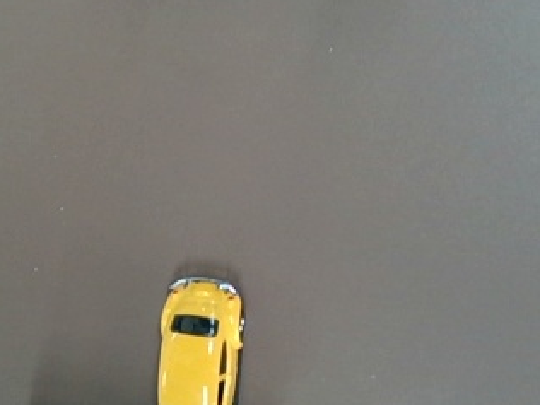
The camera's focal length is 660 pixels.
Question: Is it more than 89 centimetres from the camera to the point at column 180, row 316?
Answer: nope

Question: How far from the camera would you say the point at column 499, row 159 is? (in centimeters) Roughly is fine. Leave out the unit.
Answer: 36

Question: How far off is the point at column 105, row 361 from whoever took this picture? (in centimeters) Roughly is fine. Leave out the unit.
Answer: 39

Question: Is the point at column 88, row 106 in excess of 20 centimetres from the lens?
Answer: yep

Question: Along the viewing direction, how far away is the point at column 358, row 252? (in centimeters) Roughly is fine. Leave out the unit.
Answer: 37

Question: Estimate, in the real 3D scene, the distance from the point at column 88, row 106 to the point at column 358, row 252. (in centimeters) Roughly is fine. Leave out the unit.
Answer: 18

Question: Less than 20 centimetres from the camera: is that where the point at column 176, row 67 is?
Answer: nope

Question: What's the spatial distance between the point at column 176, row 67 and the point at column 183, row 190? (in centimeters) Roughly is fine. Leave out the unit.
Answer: 7

